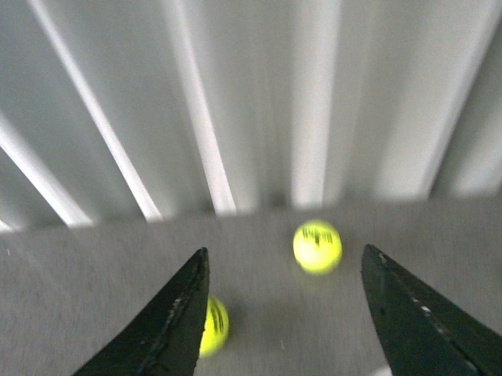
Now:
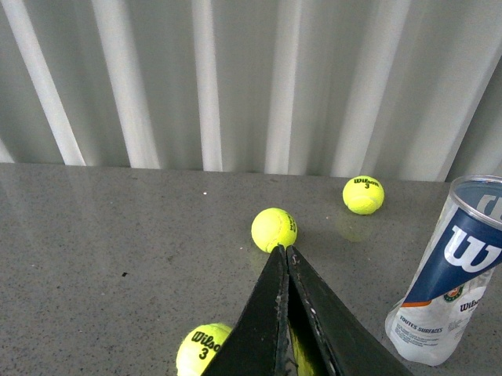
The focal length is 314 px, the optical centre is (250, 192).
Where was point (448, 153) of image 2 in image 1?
[425, 175]
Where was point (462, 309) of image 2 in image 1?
out of view
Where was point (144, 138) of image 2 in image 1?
[63, 199]
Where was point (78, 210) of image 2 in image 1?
out of view
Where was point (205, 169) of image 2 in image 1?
[146, 217]
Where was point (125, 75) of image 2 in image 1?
[9, 143]
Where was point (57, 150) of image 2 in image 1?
out of view
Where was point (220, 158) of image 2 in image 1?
[156, 208]
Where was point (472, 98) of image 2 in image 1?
[448, 114]
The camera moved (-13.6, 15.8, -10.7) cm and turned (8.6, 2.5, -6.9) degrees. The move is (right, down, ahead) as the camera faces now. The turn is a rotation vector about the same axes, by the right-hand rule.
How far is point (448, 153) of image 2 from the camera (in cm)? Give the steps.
Match in image 1: (425, 175)
Lens distortion: small
With the camera's turn undone = (425, 175) rotated by (-8.6, -2.5, 6.9) degrees = (407, 242)
Parallax in y = 242 − 153 = 89 px
Pixels from centre = 242 − 192 = 50 px
Depth = (focal length × move down − pixels from centre × move ahead) / parallax = (314 × 15.8 − 50 × (-10.7)) / 89 = (4961.2 − (-535)) / 89 = 5496.2 / 89 = 61.8 cm
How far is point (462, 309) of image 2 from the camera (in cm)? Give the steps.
Match in image 1: out of view, so can't triangulate
Estimated depth ≈ 29.4 cm
